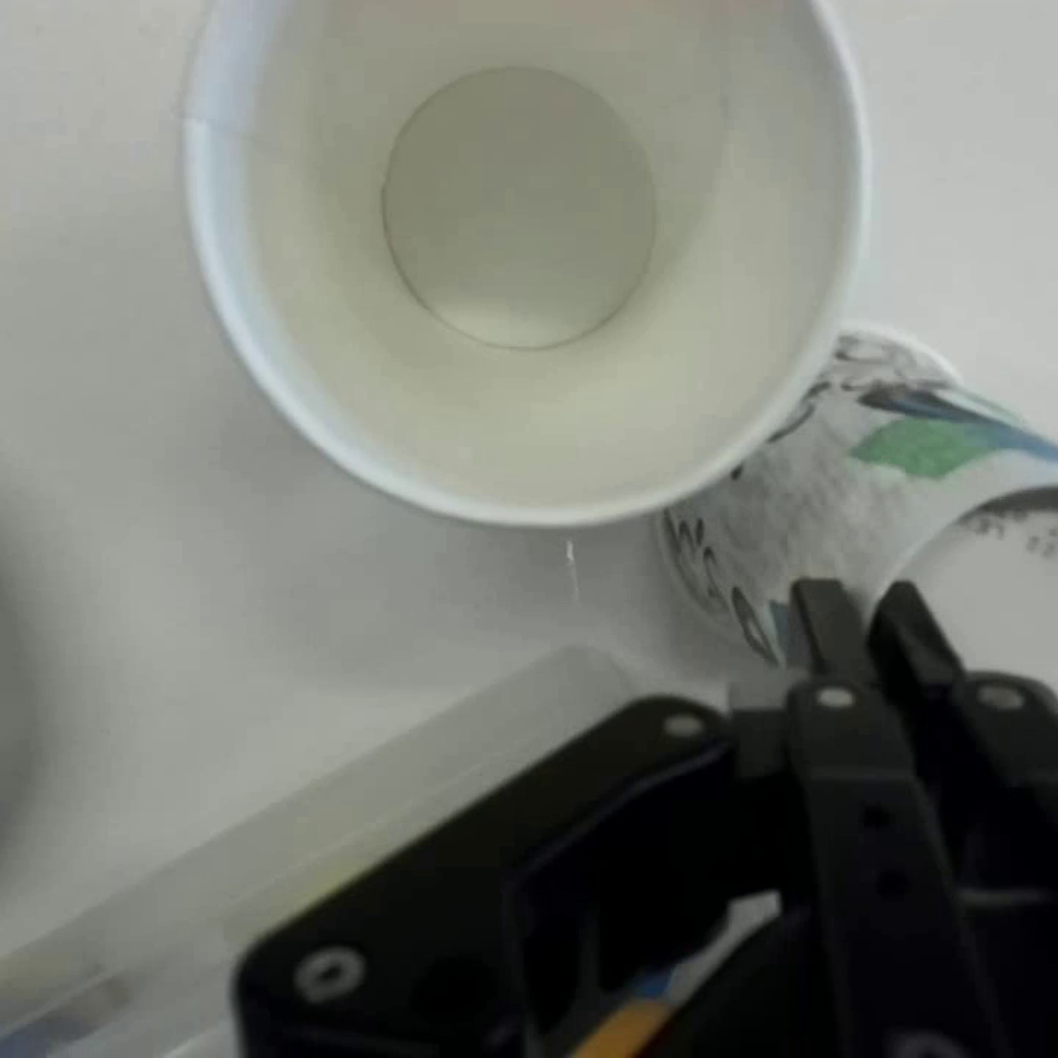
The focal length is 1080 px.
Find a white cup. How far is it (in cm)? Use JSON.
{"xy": [532, 188], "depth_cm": 24.5}
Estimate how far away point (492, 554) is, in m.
0.271
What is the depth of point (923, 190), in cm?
26.2
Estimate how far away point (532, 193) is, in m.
0.245
